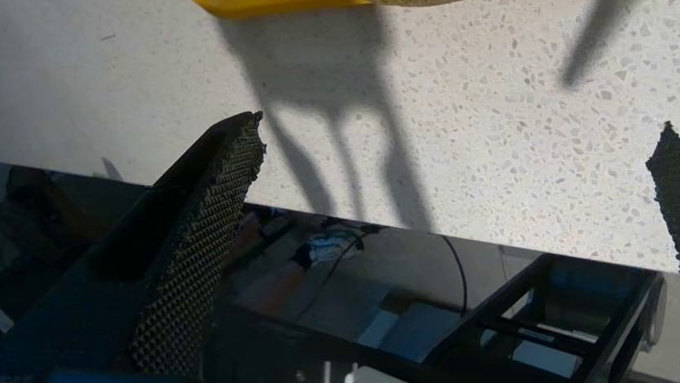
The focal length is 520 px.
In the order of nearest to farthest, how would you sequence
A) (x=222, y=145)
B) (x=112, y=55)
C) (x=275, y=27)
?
(x=222, y=145), (x=275, y=27), (x=112, y=55)

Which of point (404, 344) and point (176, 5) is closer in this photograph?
point (176, 5)

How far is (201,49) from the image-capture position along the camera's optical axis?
0.356m

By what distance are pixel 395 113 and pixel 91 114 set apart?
0.345 m

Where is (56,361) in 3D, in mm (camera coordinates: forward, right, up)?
(71, -35, -21)

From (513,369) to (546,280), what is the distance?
9.75 inches

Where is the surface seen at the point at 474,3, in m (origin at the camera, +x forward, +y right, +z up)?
(0.220, 0.059, 0.081)

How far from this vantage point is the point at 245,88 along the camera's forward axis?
1.159 feet

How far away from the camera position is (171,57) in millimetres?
383

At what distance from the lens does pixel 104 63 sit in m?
0.441

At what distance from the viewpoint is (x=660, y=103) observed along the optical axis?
0.194 m

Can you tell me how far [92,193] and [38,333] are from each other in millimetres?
948

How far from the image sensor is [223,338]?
587 mm

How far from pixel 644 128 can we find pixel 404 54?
11.7 cm

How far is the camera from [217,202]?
10.7 cm

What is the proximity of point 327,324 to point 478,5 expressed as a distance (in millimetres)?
1585

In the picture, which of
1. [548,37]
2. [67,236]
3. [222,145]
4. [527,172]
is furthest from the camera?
[67,236]

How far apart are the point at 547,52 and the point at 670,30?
48mm

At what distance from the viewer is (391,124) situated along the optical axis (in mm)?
292

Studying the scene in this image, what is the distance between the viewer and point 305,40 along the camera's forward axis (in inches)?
11.64

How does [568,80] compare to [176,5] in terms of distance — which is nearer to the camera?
[568,80]

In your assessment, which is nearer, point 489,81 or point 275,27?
point 489,81

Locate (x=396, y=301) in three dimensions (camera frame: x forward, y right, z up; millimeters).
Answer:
(1798, 198, -371)
